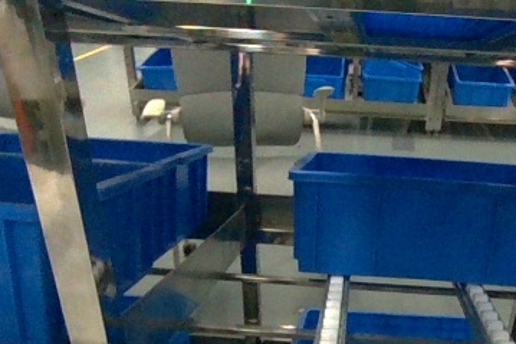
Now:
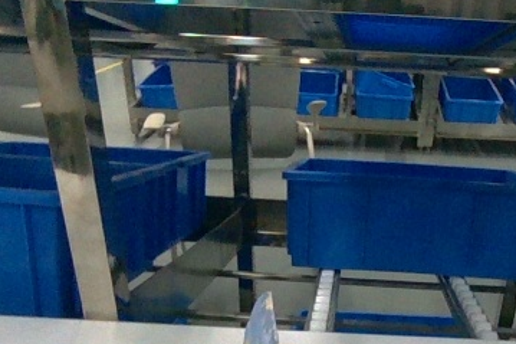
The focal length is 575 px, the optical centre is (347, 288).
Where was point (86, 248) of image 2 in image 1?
[71, 274]
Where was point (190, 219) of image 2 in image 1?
[190, 218]
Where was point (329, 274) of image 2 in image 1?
[339, 281]
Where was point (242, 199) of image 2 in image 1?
[245, 194]
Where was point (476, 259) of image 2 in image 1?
[496, 267]
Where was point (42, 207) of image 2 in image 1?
[23, 223]
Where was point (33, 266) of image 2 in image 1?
[16, 287]
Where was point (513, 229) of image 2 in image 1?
out of view
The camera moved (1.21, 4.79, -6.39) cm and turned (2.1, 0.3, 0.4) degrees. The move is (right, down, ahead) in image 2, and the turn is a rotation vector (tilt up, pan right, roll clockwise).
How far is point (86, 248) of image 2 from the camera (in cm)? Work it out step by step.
Same point in image 1: (71, 274)
Lens distortion: small
With the camera's turn undone = (71, 274) rotated by (-2.1, -0.3, -0.4) degrees = (67, 297)
Shift in y = 297 - 248 = 49 px
Pixels from centre = 297 - 288 = 9 px
Depth = (focal length * move down - pixels from centre * move ahead) / shift = (575 * 4.79 - 9 * (-6.39)) / 49 = (2754.25 - (-57.51)) / 49 = 2811.76 / 49 = 57.4 cm
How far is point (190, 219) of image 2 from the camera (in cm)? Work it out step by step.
Same point in image 1: (190, 218)
Lens distortion: small
With the camera's turn undone = (190, 218) rotated by (-2.1, -0.3, -0.4) degrees = (187, 240)
Shift in y = 240 - 219 = 21 px
Pixels from centre = 240 - 288 = -48 px
Depth = (focal length * move down - pixels from centre * move ahead) / shift = (575 * 4.79 - (-48) * (-6.39)) / 21 = (2754.25 - 306.72) / 21 = 2447.53 / 21 = 116.5 cm
